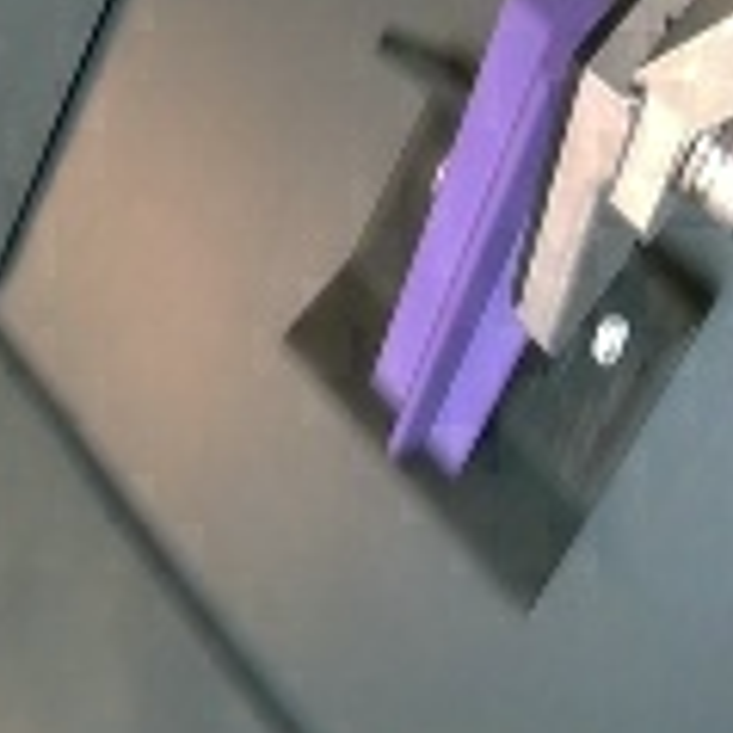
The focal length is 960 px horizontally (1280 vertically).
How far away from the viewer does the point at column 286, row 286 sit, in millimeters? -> 421 mm from the camera.
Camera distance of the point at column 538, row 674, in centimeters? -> 39.5 cm from the camera.
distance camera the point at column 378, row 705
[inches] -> 16.7 in or so.
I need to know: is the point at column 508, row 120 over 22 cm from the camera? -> Yes.
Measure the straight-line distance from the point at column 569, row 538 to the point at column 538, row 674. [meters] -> It comes to 0.051 m.
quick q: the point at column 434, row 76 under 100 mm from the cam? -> No.
